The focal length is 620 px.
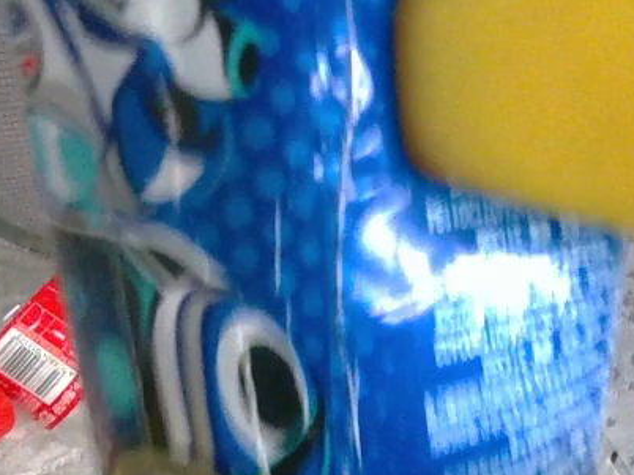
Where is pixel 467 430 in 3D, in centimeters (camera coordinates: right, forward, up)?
(1.6, 6.2, -2.0)

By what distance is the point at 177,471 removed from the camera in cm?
6.3

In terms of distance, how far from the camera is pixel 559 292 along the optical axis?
0.064 metres

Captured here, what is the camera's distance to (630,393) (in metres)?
0.657

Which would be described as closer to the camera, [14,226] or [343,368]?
[343,368]

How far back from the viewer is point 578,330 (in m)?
0.067

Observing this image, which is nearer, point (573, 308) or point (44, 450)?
point (573, 308)

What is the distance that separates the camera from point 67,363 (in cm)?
27.8

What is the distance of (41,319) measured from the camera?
0.911 feet

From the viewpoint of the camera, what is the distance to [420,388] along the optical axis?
0.059m

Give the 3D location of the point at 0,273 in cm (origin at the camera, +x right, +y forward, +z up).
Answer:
(-14.5, 29.2, -1.7)

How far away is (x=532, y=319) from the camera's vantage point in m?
0.062

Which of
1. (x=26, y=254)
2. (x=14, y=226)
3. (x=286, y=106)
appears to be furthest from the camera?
(x=14, y=226)

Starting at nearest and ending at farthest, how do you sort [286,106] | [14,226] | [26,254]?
1. [286,106]
2. [26,254]
3. [14,226]

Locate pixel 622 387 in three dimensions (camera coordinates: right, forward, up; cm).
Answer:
(34.2, 66.0, -16.7)

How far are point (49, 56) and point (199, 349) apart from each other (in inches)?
1.20

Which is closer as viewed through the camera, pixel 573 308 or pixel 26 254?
pixel 573 308

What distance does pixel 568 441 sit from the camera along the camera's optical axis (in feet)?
0.232

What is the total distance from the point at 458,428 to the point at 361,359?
1.4 cm

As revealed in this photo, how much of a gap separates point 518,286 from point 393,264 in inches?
0.59

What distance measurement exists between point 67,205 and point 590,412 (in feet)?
0.212

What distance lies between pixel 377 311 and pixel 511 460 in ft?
0.084
